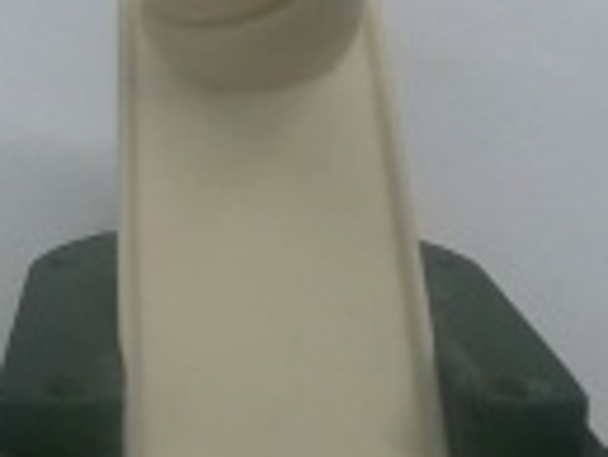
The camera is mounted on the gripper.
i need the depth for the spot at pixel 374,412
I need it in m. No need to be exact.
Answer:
about 0.08m
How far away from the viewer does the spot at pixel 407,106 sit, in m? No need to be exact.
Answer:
about 0.24m
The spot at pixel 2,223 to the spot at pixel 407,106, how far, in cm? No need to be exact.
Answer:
about 10cm
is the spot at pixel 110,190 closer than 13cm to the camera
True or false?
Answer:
false
